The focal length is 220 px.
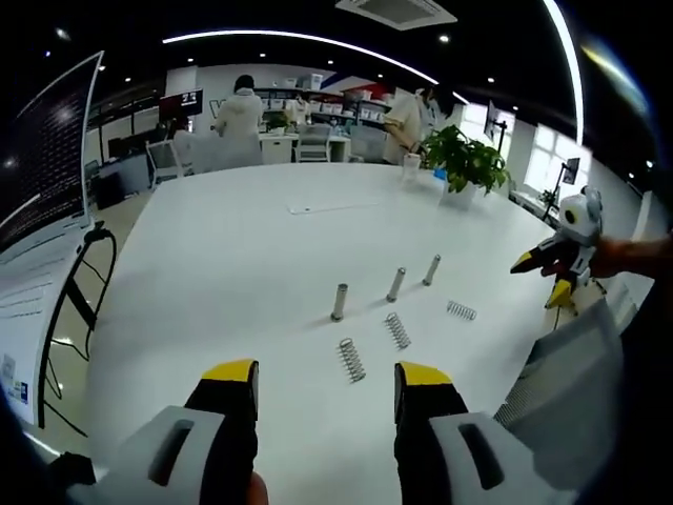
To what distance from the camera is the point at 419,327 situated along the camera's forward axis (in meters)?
0.293

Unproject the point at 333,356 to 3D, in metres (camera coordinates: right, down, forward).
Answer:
(0.003, 0.111, 0.248)

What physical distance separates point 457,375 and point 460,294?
17.7cm

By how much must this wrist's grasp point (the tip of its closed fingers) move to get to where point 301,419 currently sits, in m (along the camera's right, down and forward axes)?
(-0.033, 0.097, 0.065)

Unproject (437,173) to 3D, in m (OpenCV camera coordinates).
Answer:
(0.744, -0.624, 1.333)

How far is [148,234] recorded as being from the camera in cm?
41.5

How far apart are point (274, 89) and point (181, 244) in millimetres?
5696

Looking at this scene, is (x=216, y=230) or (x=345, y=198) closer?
(x=216, y=230)

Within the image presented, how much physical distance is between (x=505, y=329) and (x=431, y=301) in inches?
6.24

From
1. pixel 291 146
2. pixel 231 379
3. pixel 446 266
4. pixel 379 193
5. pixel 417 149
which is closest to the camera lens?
pixel 231 379

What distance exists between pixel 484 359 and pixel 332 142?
3493mm

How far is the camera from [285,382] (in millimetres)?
212

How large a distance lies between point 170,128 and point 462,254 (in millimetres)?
3530

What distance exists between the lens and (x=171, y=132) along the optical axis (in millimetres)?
2104

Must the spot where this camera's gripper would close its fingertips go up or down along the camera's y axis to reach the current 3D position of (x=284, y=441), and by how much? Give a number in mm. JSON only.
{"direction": "down", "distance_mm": 111}

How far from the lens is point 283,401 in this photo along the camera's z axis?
19.4cm

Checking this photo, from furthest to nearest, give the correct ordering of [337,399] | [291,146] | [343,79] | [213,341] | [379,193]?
[343,79]
[291,146]
[379,193]
[213,341]
[337,399]

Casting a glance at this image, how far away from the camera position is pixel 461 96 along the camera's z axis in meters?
3.941

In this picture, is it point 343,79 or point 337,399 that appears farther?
point 343,79

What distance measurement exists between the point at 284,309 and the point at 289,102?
4.510 meters

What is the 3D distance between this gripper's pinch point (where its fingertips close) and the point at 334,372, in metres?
0.131

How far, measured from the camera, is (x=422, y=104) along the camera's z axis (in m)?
1.256

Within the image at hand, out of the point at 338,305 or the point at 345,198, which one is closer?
the point at 338,305

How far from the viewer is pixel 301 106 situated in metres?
3.463

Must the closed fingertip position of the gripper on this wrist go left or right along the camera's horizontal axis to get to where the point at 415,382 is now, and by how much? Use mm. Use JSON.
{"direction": "right", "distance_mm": 33}

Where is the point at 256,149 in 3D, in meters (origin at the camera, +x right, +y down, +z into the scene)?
(-0.469, -0.704, 1.207)

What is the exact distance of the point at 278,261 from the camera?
0.384 metres
